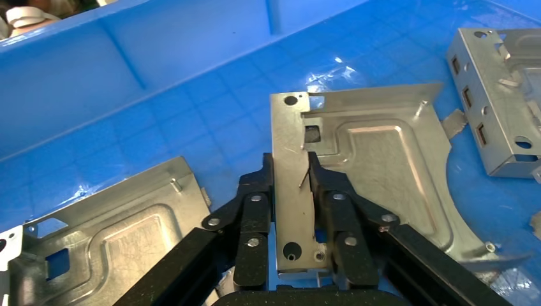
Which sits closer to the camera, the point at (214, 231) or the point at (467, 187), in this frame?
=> the point at (214, 231)
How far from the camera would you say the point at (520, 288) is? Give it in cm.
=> approx. 19.1 centimetres
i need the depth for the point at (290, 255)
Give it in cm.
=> approx. 13.3 centimetres
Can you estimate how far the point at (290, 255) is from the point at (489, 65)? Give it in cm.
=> approx. 25.2 centimetres
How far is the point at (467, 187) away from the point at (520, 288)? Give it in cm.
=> approx. 7.4 centimetres
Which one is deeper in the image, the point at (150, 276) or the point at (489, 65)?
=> the point at (489, 65)
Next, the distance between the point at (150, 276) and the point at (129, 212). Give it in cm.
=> approx. 18.6 centimetres
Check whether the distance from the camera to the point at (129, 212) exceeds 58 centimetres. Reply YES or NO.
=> NO
